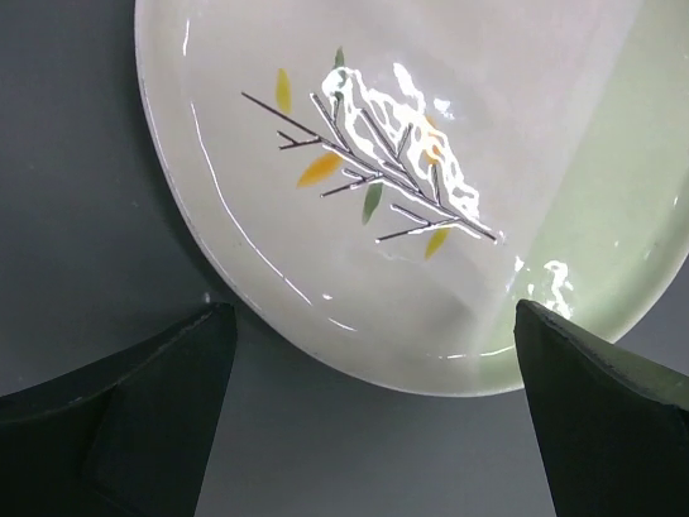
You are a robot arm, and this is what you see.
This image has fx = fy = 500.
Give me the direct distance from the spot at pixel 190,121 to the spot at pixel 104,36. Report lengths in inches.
Roughly 1.3 inches
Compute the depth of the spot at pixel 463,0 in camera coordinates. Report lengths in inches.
Roughly 6.1 inches
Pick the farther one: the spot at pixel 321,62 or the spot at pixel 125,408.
The spot at pixel 321,62
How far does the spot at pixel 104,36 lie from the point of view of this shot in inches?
Roughly 5.3 inches
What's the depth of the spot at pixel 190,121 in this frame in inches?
Roughly 5.4 inches
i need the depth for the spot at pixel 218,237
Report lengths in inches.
Roughly 5.5 inches
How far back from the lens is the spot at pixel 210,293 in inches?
Roughly 5.9 inches
